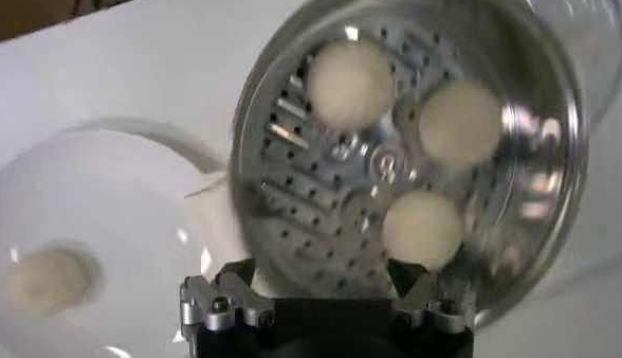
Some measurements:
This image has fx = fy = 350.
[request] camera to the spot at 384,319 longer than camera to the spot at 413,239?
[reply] No.
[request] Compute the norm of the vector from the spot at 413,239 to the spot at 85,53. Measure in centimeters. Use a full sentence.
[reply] The real-world distance between the spot at 413,239 and the spot at 85,53 is approximately 42.5 cm.
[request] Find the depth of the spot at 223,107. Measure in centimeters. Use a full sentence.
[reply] The spot at 223,107 is at a depth of 44.5 cm.
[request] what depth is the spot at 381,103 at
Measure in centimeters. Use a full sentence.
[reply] The spot at 381,103 is at a depth of 28.4 cm.
